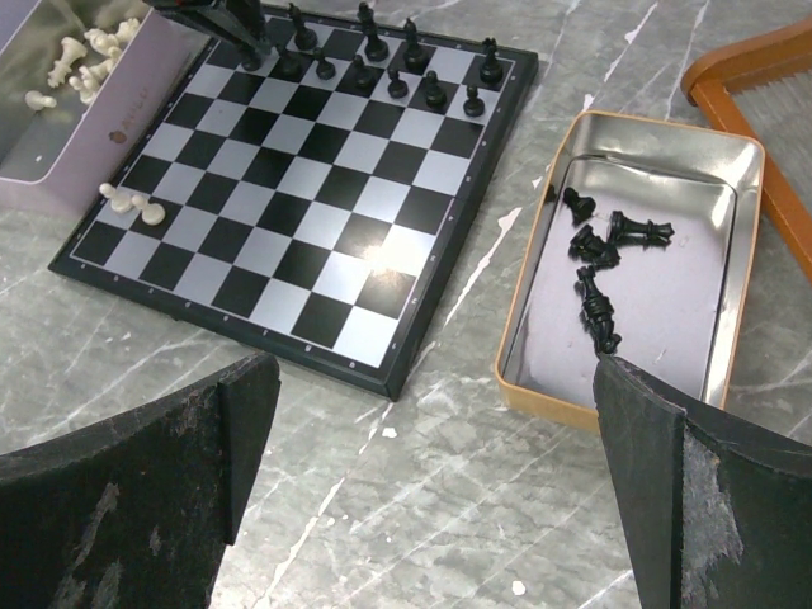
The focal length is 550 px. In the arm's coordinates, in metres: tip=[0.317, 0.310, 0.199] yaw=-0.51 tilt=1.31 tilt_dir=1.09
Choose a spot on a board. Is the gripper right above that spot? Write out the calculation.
Board: pixel (316, 178)
Going straight down, the gripper lands at: (486, 472)
Gap right in the picture ≈ -0.117 m
Gap up in the picture ≈ 0.204 m
Picture right, in the arm's axes = (cos(yaw), sin(yaw)) = (cos(-0.51), sin(-0.51)) = (0.873, -0.488)
Picture up, in the arm's axes = (-sin(yaw), cos(yaw)) = (0.488, 0.873)
Move = gap right × picture right + gap up × picture up = -0.117 × (0.873, -0.488) + 0.204 × (0.488, 0.873) = (-0.003, 0.235) m
Target = tip + move = (0.317, 0.310) + (-0.003, 0.235) = (0.314, 0.545) m
Length of the move = √((-0.003)² + 0.235²) = 0.235 m
Lined up (within 0.02 m)? 0.235 ≥ 0.02, so no
